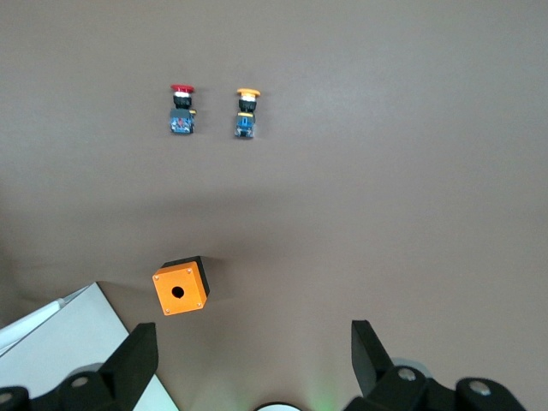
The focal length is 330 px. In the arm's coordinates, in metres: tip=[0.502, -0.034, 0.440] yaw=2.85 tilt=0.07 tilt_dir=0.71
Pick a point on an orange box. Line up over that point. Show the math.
Orange box: at (181, 286)
Going straight down, the gripper lands at: (277, 196)
Offset right in the image ≈ -0.166 m
Offset up in the image ≈ -0.147 m
Image right, in the arm's axes = (cos(yaw), sin(yaw)) = (cos(2.85), sin(2.85)) = (-0.958, 0.287)
Image up, in the arm's axes = (-sin(yaw), cos(yaw)) = (-0.287, -0.958)
Move = offset right × image right + offset up × image up = -0.166 × (-0.958, 0.287) + (-0.147) × (-0.287, -0.958) = (0.201, 0.093) m
Goal = tip + move = (0.502, -0.034) + (0.201, 0.093) = (0.703, 0.059) m
Distance to move = √(0.201² + 0.093²) = 0.221 m
Lined up before the move (within 0.02 m)? 0.221 ≥ 0.02, so no
